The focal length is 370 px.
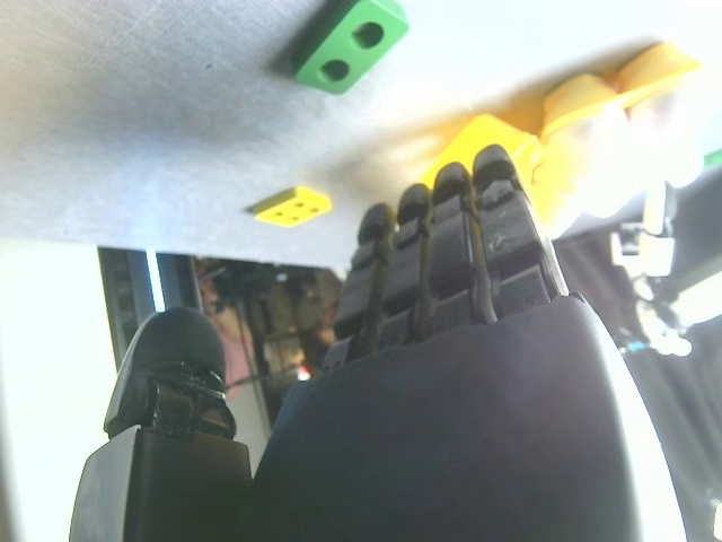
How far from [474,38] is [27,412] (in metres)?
0.46

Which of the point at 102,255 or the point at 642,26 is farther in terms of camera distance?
the point at 102,255

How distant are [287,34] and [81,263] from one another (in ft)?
1.28

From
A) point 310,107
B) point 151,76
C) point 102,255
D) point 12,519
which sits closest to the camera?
point 151,76

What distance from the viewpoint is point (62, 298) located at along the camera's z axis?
36.7 cm

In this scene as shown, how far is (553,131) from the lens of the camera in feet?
0.66

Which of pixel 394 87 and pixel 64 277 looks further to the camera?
pixel 64 277

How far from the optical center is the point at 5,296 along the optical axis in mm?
325

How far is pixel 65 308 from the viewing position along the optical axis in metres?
0.37

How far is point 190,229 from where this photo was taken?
26.0 centimetres

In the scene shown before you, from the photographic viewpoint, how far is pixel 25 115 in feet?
0.42

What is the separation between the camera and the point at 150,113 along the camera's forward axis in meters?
0.15

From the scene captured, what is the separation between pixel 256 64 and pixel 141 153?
7.4 centimetres

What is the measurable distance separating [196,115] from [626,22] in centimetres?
19.9

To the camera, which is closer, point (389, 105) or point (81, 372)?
point (389, 105)

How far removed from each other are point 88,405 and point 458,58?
44.6cm

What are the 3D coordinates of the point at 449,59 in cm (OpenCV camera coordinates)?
(2.8, -10.1, 16.3)

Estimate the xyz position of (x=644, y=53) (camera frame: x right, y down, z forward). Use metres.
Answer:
(0.138, -0.125, 0.194)

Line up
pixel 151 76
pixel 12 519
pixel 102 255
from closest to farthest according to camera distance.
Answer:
pixel 151 76 → pixel 12 519 → pixel 102 255

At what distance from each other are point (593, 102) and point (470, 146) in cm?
6.4

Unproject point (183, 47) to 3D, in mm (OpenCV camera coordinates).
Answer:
(-68, -81, 123)

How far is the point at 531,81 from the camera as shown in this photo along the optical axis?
0.20m

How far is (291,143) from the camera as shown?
195 millimetres
